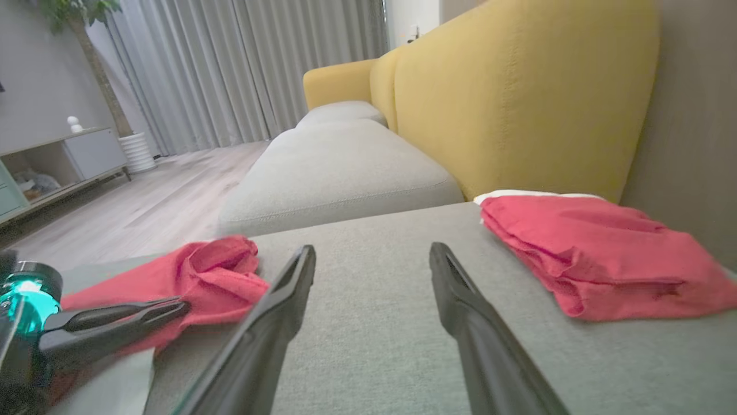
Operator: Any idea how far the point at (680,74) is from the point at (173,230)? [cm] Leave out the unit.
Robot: 181
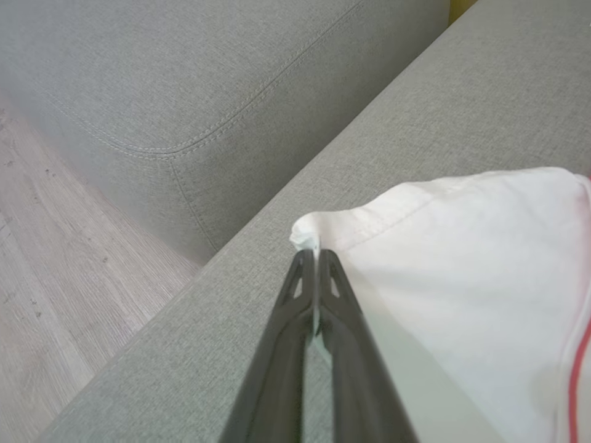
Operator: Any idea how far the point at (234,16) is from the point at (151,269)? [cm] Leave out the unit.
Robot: 47
